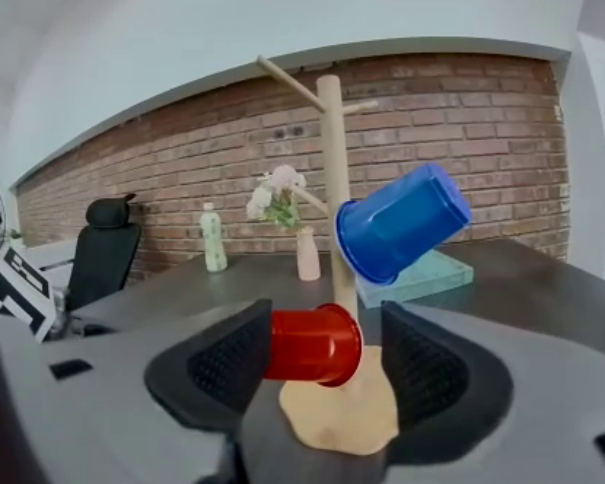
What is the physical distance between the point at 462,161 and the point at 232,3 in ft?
3.389

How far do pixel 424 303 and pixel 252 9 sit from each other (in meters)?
1.023

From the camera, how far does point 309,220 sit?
0.786 m

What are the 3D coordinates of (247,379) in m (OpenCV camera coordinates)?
(-0.023, 0.056, 0.085)

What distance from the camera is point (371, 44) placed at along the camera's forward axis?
0.471 meters

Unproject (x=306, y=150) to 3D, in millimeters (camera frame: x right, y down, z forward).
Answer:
(12, -318, 724)

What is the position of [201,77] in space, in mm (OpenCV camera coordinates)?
(-381, -568, 619)

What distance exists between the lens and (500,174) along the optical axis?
0.564m

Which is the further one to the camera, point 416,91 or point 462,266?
point 416,91

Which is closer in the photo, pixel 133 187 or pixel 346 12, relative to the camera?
pixel 346 12

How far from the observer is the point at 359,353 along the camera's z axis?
175 mm

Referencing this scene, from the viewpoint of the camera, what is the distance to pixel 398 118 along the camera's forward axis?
0.613 m

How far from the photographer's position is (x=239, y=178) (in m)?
0.818

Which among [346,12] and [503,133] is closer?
[346,12]

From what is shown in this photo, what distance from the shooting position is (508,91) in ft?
1.531

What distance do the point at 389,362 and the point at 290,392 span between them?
20.2 cm

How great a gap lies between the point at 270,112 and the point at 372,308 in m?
0.725

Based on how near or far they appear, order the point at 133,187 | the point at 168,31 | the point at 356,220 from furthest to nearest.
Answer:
the point at 133,187 → the point at 168,31 → the point at 356,220

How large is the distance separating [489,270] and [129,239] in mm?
1240

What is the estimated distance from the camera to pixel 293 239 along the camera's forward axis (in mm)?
819

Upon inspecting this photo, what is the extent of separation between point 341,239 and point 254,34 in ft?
2.637

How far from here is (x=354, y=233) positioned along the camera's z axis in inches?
5.67

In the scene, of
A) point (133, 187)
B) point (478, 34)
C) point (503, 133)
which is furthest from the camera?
point (133, 187)
